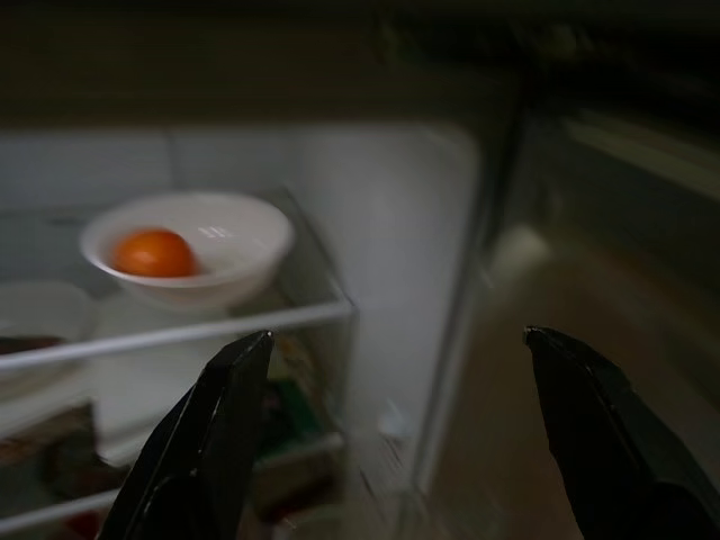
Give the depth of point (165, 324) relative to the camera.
36 cm

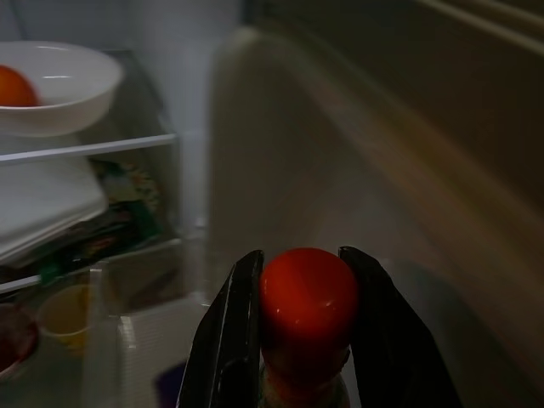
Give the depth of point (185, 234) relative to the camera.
45 cm

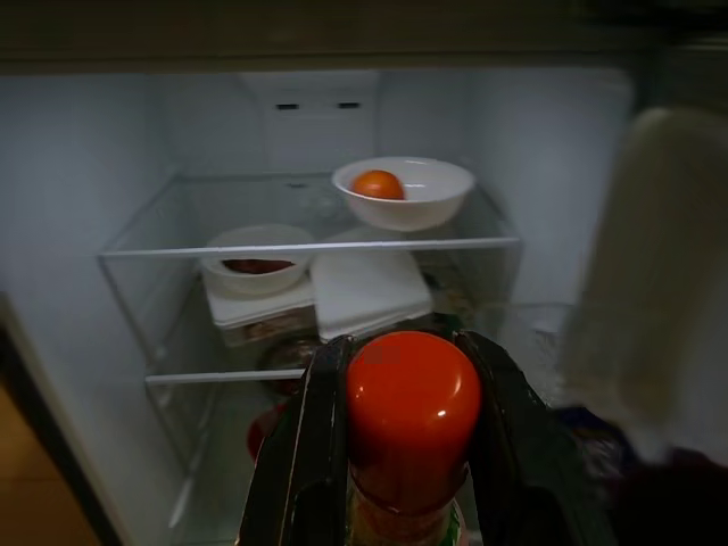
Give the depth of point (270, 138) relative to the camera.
65 cm

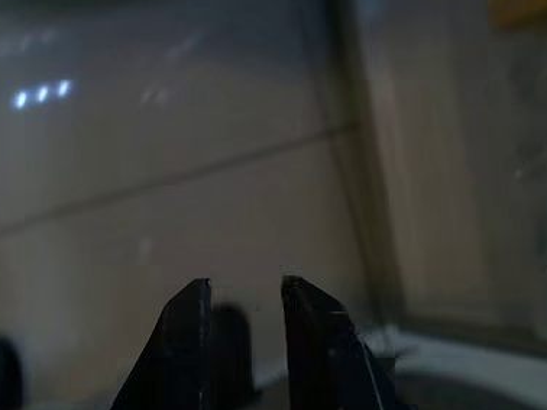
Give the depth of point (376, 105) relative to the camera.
74 cm

